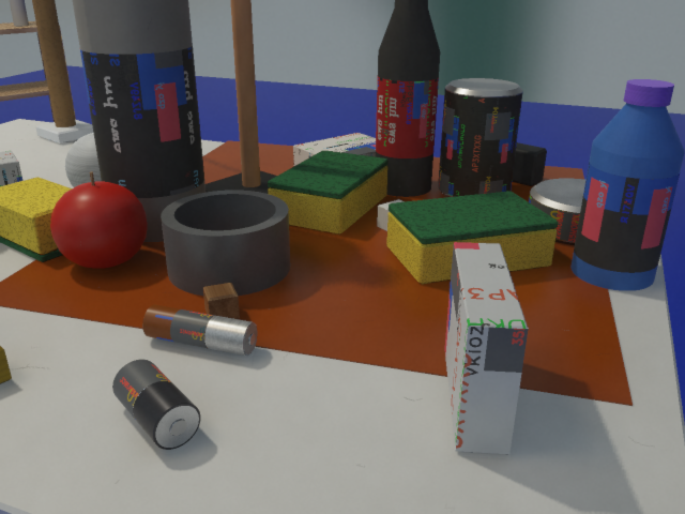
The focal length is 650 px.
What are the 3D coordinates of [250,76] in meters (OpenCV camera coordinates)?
(-0.084, -0.166, 0.596)

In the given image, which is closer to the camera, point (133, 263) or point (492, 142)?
point (133, 263)

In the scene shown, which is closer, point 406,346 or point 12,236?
point 406,346

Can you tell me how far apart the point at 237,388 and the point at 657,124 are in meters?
0.326

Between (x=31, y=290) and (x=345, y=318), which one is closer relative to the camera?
(x=345, y=318)

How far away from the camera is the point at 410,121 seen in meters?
0.628

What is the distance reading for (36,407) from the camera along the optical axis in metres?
0.357

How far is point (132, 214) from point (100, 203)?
24 millimetres

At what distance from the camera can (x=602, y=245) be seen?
18.64 inches

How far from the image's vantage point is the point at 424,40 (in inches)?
23.72

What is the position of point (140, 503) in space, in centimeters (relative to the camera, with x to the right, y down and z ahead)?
(-9.2, 11.2, 29.5)

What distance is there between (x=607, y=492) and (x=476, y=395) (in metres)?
0.074

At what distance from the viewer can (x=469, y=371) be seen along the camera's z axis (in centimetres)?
30.4

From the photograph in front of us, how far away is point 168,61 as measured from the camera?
505mm

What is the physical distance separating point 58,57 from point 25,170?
17.2 centimetres

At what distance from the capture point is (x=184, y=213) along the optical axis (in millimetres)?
508

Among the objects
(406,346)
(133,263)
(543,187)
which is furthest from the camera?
(543,187)

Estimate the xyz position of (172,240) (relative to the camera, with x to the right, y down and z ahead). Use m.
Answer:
(-0.121, -0.012, 0.464)

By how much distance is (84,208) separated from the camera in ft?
1.551

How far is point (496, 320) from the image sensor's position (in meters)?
0.296

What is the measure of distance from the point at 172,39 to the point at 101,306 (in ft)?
0.696

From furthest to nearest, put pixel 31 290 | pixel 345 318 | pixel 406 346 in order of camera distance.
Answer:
1. pixel 31 290
2. pixel 345 318
3. pixel 406 346

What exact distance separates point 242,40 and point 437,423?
39.3cm
